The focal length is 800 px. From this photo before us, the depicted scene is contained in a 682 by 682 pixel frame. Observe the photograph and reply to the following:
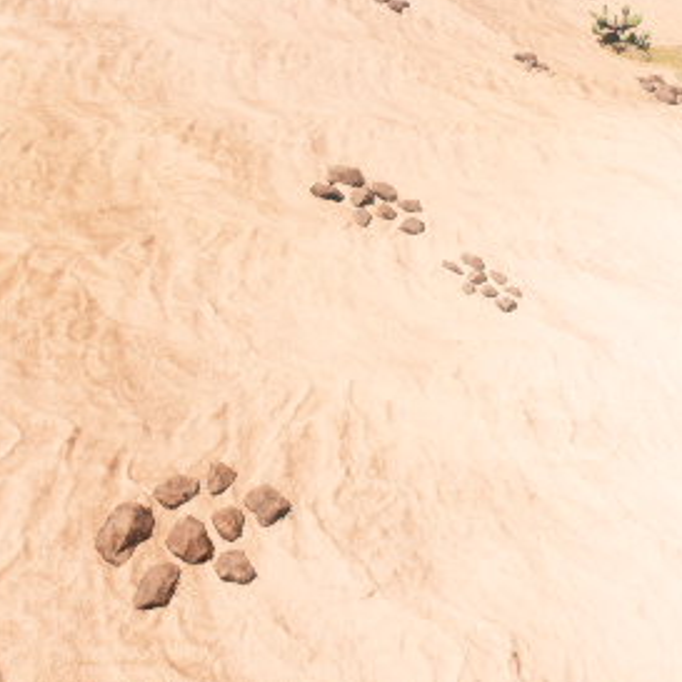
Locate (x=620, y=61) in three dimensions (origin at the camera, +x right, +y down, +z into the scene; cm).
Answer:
(375, -377, 1035)

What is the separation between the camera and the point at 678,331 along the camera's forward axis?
5505 mm

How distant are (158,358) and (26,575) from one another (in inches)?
49.6

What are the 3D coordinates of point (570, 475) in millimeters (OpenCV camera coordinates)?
(1115, 602, 4240)

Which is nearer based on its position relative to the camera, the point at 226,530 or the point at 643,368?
the point at 226,530

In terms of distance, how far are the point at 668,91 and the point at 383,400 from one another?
7.01 m

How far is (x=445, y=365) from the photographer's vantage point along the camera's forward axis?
464 centimetres

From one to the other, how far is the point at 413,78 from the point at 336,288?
375 cm

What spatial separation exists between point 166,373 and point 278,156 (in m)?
2.48

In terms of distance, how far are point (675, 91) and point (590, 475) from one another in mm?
6969

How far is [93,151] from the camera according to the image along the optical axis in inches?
214

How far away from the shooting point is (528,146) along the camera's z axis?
290 inches

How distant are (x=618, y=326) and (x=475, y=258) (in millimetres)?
990

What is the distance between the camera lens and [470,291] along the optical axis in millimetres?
5270

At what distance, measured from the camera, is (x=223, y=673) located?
3098mm

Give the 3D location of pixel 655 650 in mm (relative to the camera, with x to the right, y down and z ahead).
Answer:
(1235, 1162, 3611)

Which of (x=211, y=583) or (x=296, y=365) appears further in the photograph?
(x=296, y=365)

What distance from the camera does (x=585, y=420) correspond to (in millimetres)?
4587

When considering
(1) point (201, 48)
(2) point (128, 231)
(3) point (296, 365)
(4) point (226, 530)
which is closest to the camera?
(4) point (226, 530)

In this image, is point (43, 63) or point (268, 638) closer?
point (268, 638)

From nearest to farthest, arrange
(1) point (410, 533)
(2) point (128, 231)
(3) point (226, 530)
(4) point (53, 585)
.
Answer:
(4) point (53, 585)
(3) point (226, 530)
(1) point (410, 533)
(2) point (128, 231)

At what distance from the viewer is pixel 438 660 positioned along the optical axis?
11.0 ft

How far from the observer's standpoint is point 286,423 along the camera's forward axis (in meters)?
4.00
